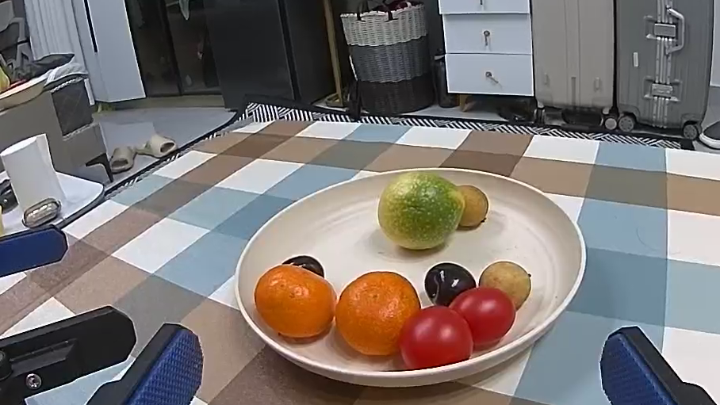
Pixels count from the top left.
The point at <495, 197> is 16 mm above the table.
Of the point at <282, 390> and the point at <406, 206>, the point at <406, 206> is higher.
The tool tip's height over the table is 85 mm.
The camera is 178 mm above the table.
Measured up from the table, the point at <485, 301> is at 31 mm.
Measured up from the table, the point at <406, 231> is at 27 mm.
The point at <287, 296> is 36 mm above the table.
